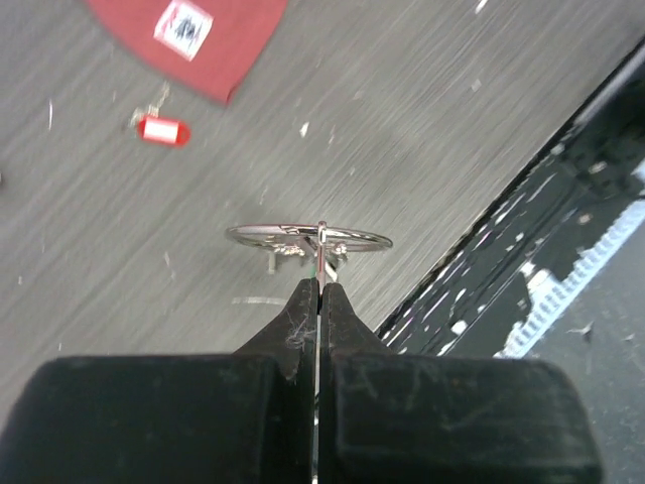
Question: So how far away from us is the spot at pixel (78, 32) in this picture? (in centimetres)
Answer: Close to 37.0 centimetres.

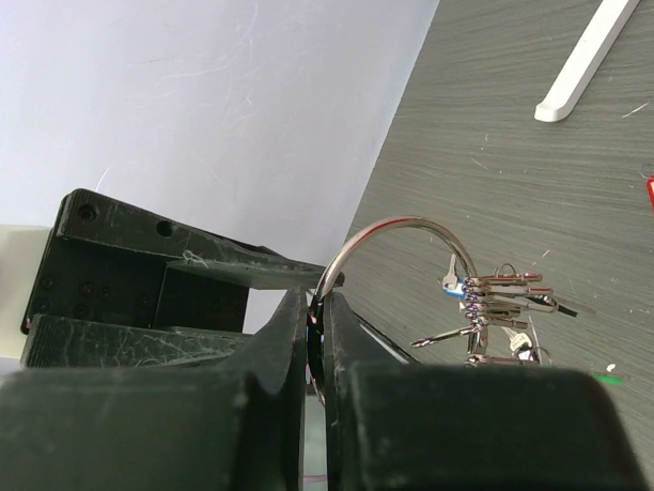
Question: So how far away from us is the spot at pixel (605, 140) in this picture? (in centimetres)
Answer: Close to 46.1 centimetres.

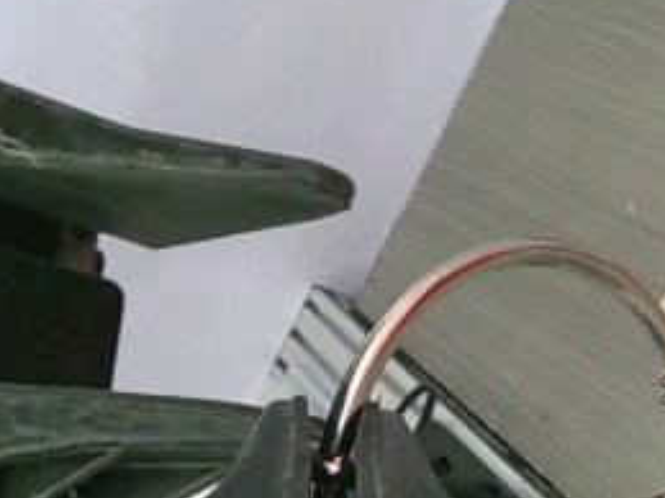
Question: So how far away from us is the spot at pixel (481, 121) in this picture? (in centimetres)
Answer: Close to 76.9 centimetres.

